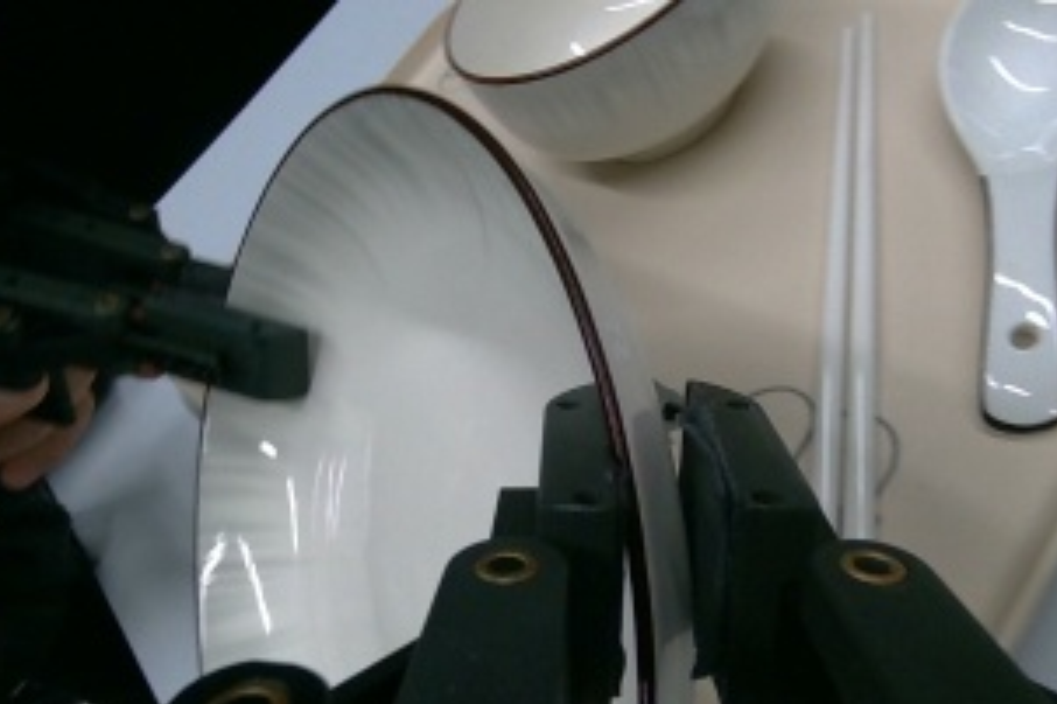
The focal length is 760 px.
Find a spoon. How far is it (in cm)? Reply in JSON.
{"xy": [1030, 50], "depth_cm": 20.1}
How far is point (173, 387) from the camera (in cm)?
36.9
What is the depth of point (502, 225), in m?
0.161
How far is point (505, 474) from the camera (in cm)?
17.6
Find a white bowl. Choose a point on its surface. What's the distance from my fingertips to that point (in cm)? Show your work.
Where the fingertips would meet: pixel (639, 464), depth ≈ 11.2 cm
White bowl: pixel (603, 78), depth ≈ 22.1 cm
Ahead = object depth − fingertip depth = 22.1 − 11.2 = 10.9 cm
Right of the fingertips ≈ -0.2 cm
Down from the fingertips ≈ -10.6 cm
Straight-line distance = √(ahead² + right² + down²) = √(10.9² + (-0.2)² + (-10.6)²) = 15.2 cm
